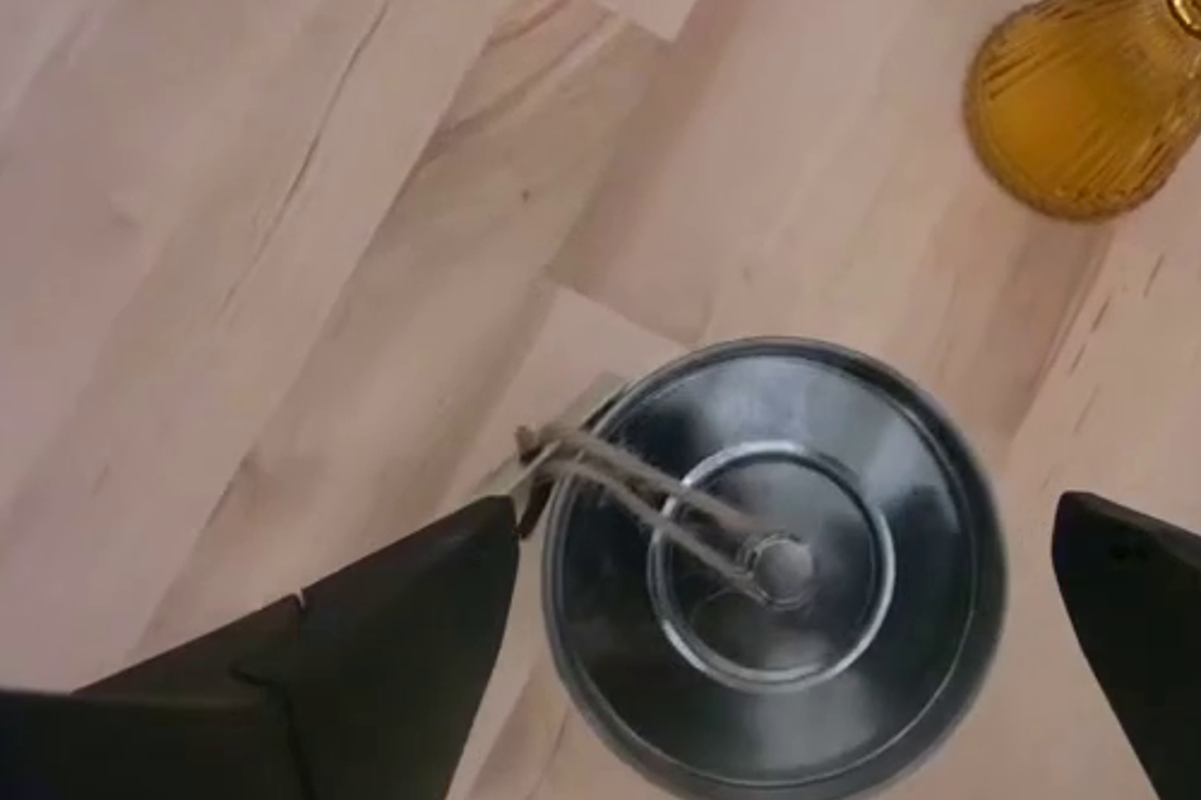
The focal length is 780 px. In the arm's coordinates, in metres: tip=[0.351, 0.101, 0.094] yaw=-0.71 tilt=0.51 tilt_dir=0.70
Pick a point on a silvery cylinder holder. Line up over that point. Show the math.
Silvery cylinder holder: pixel (772, 568)
Where the gripper would land: (773, 524)
Error right in the image ~ -0.001 m
Error up in the image ~ -0.007 m
Image right, in the arm's axes = (cos(yaw), sin(yaw)) = (cos(-0.71), sin(-0.71)) = (0.758, -0.652)
Image up, in the arm's axes = (-sin(yaw), cos(yaw)) = (0.652, 0.758)
Move = error right * image right + error up * image up = -0.001 * (0.758, -0.652) + (-0.007) * (0.652, 0.758) = (-0.005, -0.005) m
Target = tip + move = (0.351, 0.101) + (-0.005, -0.005) = (0.346, 0.096) m
Distance to move = sqrt((-0.005)**2 + (-0.005)**2) = 0.007 m
Lined up to begin with (within 0.02 m)? 0.007 < 0.02, so yes
